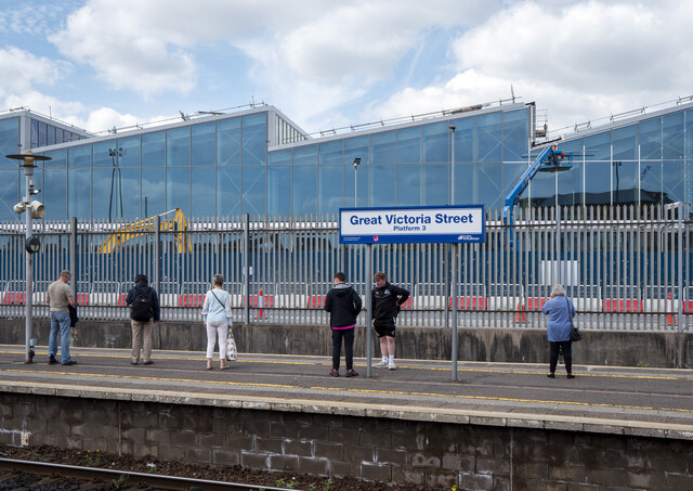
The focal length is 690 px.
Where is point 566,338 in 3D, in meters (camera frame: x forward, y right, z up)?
(10.67, 3.39, -1.43)

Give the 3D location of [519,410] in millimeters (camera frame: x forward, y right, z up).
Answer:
(7906, 1967, -1874)

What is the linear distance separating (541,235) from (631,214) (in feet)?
5.14

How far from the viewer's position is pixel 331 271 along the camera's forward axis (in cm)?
1362

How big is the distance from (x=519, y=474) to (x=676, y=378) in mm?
4703

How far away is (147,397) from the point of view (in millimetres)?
8867

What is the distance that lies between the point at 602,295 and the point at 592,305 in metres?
0.24

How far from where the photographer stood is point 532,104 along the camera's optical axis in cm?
3588

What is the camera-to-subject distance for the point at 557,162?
33.7 metres

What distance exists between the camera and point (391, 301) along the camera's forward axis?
447 inches

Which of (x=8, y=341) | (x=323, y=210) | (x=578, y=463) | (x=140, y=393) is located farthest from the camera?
(x=323, y=210)

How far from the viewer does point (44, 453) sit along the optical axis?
9.40 metres

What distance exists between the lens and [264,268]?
14.1 m

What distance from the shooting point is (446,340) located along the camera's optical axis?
508 inches

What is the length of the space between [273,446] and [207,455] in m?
0.95

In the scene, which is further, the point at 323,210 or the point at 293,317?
the point at 323,210

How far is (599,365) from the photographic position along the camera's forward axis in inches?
482

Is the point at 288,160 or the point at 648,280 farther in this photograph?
the point at 288,160

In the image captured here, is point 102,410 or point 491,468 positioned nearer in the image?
point 491,468

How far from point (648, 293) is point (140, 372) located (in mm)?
8766

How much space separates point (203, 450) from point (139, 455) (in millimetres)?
957

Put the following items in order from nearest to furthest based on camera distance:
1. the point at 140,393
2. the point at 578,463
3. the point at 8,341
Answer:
the point at 578,463
the point at 140,393
the point at 8,341

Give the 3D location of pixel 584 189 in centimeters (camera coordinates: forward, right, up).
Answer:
(3512, 1202, 285)
